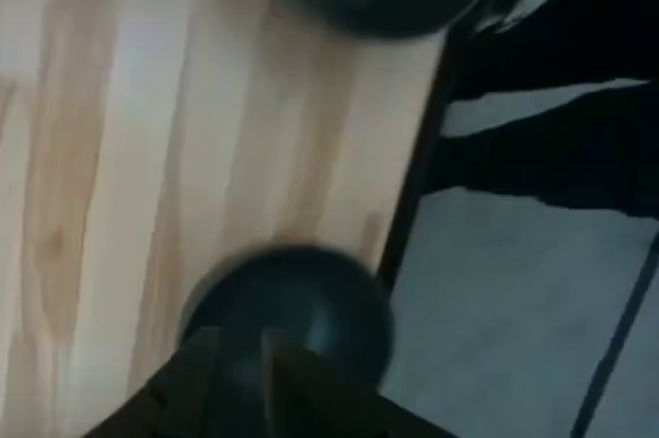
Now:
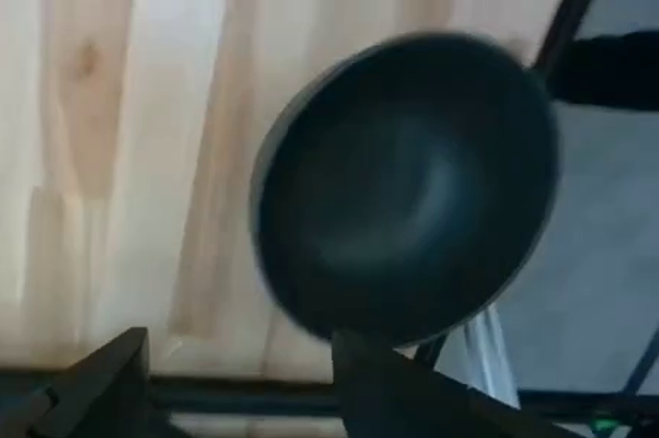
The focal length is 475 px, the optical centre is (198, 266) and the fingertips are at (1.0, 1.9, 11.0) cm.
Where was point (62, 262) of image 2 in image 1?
[34, 384]
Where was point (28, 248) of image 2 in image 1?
[7, 375]
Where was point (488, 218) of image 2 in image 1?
[355, 354]
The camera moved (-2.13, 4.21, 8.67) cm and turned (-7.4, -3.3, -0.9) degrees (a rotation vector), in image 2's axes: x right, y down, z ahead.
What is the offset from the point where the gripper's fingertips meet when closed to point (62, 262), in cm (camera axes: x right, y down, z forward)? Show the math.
In image 1: (34, 384)
Lens distortion: small
Corrected for the turn = (34, 384) rotated by (7.4, 3.3, 0.9) degrees = (66, 317)
Shift in y = 317 − 262 = 55 px
Pixels from centre = 317 − 266 = 51 px
Depth = (focal length × move down − pixels from centre × move ahead) ÷ shift = (475 × 4.21 − 51 × 8.67) ÷ 55 = (1999.75 − 442.17) ÷ 55 = 1557.58 ÷ 55 = 28.3 cm
Right of the camera = (x − centre x) × depth ÷ focal length = (62 − 198) × 28.3 ÷ 475 = -8.1 cm
Down from the camera = (y − centre y) × depth ÷ focal length = (262 − 266) × 28.3 ÷ 475 = -0.2 cm
Offset = (right, down, depth) − fingertips = (-8.1, -0.2, 28.3) − (1.0, 1.9, 11.0) = (-9.1, -2.1, 17.3) cm
Would closing now pinch that exact spot? no
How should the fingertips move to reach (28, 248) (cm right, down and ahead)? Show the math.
In image 1: (7, 375)
Lens distortion: small
Corrected for the turn = (7, 375) rotated by (7.4, 3.3, 0.9) degrees = (40, 308)
Shift in y = 308 − 248 = 60 px
Pixels from centre = 308 − 266 = 42 px
Depth = (focal length × move down − pixels from centre × move ahead) ÷ shift = (475 × 4.21 − 42 × 8.67) ÷ 60 = (1999.75 − 364.14) ÷ 60 = 1635.61 ÷ 60 = 27.3 cm
Right of the camera = (x − centre x) × depth ÷ focal length = (28 − 198) × 27.3 ÷ 475 = -9.8 cm
Down from the camera = (y − centre y) × depth ÷ focal length = (248 − 266) × 27.3 ÷ 475 = -1.0 cm
Offset = (right, down, depth) − fingertips = (-9.8, -1.0, 27.3) − (1.0, 1.9, 11.0) = (-10.8, -2.9, 16.3) cm
Would closing now pinch that exact spot? no
